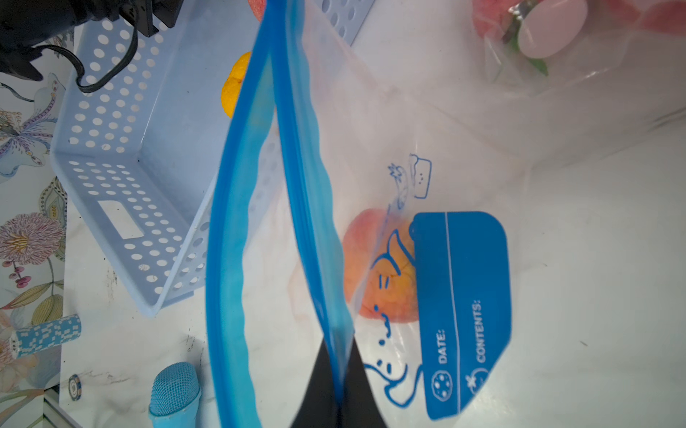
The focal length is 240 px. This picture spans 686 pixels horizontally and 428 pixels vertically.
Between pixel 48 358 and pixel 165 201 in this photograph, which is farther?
pixel 48 358

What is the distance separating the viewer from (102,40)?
0.24 m

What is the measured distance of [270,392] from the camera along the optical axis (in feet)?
0.83

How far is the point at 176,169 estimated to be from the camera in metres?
0.30

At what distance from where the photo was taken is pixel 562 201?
0.517 feet

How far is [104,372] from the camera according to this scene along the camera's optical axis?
1.258ft

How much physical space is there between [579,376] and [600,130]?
141 mm

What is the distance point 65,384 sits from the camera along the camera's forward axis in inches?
17.06

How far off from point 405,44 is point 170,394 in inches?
15.23

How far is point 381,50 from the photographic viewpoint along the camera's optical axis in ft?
0.65

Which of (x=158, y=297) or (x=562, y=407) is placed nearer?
(x=562, y=407)

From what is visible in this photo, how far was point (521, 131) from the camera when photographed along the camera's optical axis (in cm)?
16.4

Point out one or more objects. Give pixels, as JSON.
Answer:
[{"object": "zip-top bag", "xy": [372, 147]}]

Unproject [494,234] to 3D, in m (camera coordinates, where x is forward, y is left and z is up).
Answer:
(0.172, -0.105, -0.013)

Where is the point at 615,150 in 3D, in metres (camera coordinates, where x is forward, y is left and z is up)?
(0.147, -0.161, 0.035)

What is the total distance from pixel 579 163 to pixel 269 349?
0.29 m

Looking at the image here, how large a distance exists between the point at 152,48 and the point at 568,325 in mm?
462

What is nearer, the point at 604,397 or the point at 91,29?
the point at 604,397
